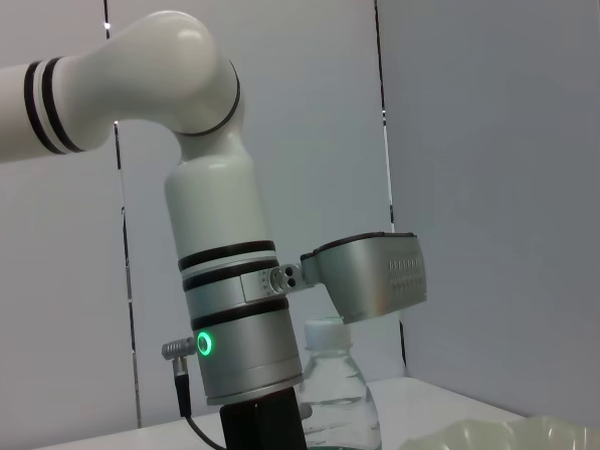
**Find the real distance, not the image one, between the point at [256, 247] and the point at [83, 441]. In cm, please. Roughly is fine. Return JSON.**
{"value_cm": 57}

**Find the real distance, not the image one, between the point at [287, 108] and the bottle at [338, 407]. In cm, please. Roughly is fine. Return JSON.**
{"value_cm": 60}

**Find the real distance, not the image one, between the point at [507, 420] and the point at [144, 310]. In cm, please. Roughly is fine. Return JSON.**
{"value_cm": 49}

**Find the real distance, not the image one, between the point at [328, 207] and the point at [120, 100]. In cm, please. Roughly is fine. Return JSON.**
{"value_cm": 63}

**What depth does the camera see the bottle at [338, 407] at, in cm? Roughly is fine. Return JSON.**
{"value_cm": 41}

